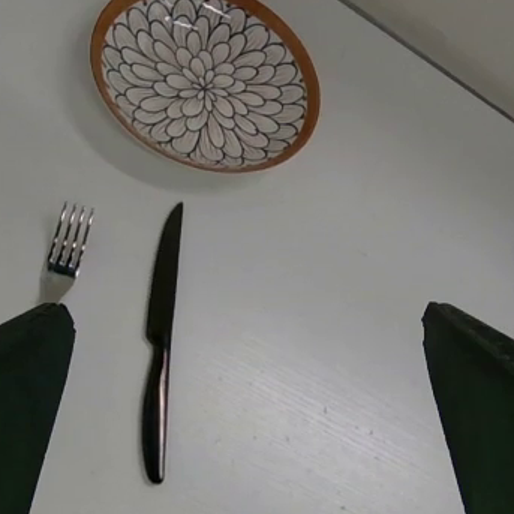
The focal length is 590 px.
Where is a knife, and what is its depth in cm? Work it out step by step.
Position in the image: (167, 258)
Edge pixels: (149, 478), (168, 216)
Size in the image = sqrt((168 - 149)^2 + (478 - 216)^2) = 263 px
True size ≈ 19.6 cm
Distance = focal length * true size / size in the image = 590 * 19.6 / 263 = 44.0 cm
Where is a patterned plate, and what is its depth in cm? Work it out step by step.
Position in the image: (203, 74)
Edge pixels: (93, 37), (318, 112)
Size in the image = sqrt((318 - 93)^2 + (112 - 37)^2) = 237 px
True size ≈ 20.2 cm
Distance = focal length * true size / size in the image = 590 * 20.2 / 237 = 50.3 cm
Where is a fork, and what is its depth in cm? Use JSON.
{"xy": [71, 236], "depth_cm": 43.9}
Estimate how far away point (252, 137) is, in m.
0.524
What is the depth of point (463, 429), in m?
0.122
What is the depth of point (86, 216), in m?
0.450
